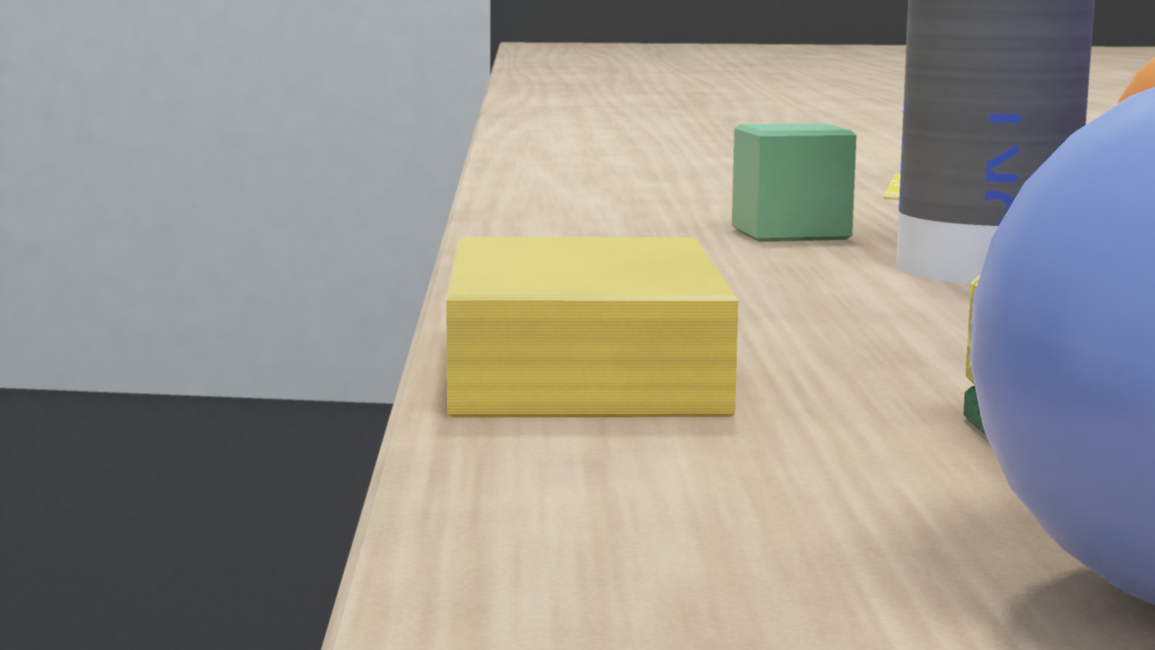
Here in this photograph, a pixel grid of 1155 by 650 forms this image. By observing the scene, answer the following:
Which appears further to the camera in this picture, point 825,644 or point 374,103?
point 374,103

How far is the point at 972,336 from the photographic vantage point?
21.1 centimetres

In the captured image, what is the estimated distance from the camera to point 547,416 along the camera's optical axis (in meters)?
0.298

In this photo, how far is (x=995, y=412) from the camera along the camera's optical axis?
0.201m

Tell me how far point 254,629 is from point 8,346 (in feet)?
4.980

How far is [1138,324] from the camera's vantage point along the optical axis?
18.0cm

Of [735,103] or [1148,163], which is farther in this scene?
[735,103]

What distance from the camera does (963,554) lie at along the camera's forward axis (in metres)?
0.230

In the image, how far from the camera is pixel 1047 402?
189 millimetres

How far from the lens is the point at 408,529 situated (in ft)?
0.783

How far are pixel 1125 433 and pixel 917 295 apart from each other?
23.3cm

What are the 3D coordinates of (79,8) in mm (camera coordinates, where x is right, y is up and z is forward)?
(-990, 629, 3385)

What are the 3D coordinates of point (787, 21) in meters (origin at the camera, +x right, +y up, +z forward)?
(0.219, 0.316, 1.772)

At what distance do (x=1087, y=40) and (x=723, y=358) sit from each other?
0.593 feet

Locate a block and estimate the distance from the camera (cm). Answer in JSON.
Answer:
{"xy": [794, 181], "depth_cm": 48.9}

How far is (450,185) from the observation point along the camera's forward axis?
3.364 meters

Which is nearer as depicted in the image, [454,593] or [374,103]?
[454,593]
